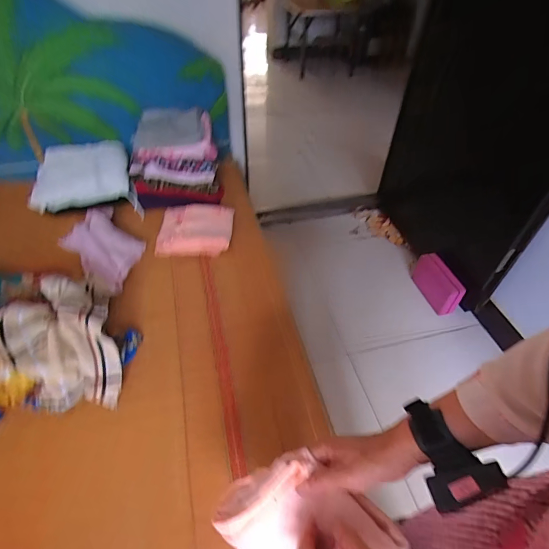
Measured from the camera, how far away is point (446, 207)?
1.77 m

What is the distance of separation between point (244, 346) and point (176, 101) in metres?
0.84

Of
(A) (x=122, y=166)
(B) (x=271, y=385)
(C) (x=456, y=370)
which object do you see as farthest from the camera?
(C) (x=456, y=370)

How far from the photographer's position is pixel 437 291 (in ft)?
5.12

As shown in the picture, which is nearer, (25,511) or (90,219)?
(25,511)

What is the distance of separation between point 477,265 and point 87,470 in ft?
5.88

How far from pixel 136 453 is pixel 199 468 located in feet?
0.36

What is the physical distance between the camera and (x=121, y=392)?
0.65 metres

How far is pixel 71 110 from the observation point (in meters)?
0.94

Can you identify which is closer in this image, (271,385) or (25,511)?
(25,511)

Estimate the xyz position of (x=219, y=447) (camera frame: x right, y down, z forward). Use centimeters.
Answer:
(-9.3, 29.0, 59.4)

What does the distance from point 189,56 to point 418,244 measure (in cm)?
139.5

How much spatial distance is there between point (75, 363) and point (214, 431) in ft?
0.91

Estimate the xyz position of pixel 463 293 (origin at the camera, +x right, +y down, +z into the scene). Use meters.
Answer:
(0.767, 0.078, 1.432)

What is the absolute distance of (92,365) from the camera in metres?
0.64

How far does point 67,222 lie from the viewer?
3.061 ft

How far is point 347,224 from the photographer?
191.7 cm

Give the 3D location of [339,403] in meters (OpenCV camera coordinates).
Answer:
(0.230, 0.455, 1.244)

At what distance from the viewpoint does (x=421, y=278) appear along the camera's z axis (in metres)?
1.63

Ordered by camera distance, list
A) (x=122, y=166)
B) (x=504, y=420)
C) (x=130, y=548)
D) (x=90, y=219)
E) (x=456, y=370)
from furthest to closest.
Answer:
1. (x=456, y=370)
2. (x=122, y=166)
3. (x=90, y=219)
4. (x=130, y=548)
5. (x=504, y=420)

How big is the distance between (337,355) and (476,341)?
588mm

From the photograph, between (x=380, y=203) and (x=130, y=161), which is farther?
(x=380, y=203)

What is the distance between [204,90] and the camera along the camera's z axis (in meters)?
1.08
